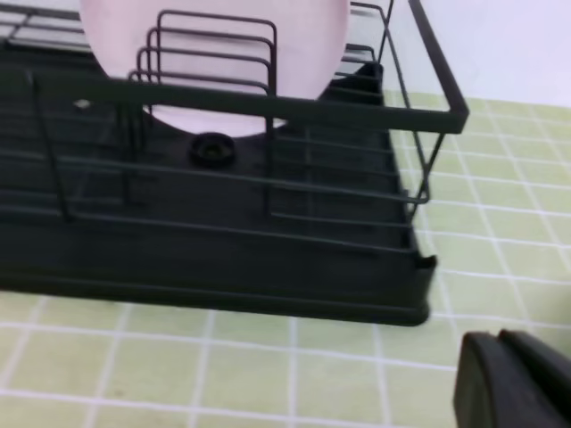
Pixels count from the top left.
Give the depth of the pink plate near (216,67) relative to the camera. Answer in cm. 40.2 cm
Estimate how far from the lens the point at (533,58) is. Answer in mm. 558 mm
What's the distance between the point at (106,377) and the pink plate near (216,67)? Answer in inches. 9.2 in
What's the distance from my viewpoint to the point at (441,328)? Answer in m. 0.331 m
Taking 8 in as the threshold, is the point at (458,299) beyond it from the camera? yes
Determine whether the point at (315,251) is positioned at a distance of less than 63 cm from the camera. yes
